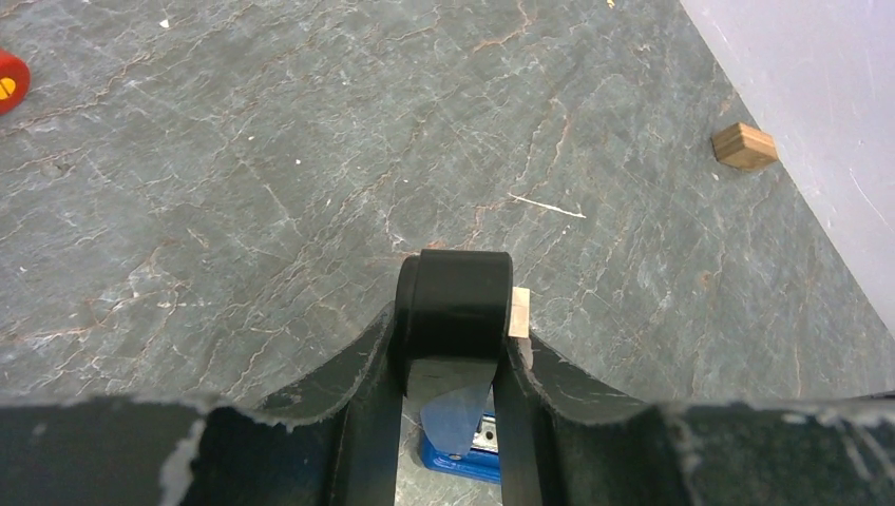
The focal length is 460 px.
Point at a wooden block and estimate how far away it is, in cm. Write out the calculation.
Position in the image: (744, 144)
Opposite edges: (716, 154), (772, 140)
Span in the image = sqrt((772 - 716)^2 + (154 - 140)^2) = 58 px
Physical span: about 5.9 cm
Depth = focal length * physical span / span in the image = 460 * 5.9 / 58 = 46.8 cm
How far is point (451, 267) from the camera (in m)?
0.113
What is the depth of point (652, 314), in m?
0.344
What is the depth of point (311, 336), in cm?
22.3
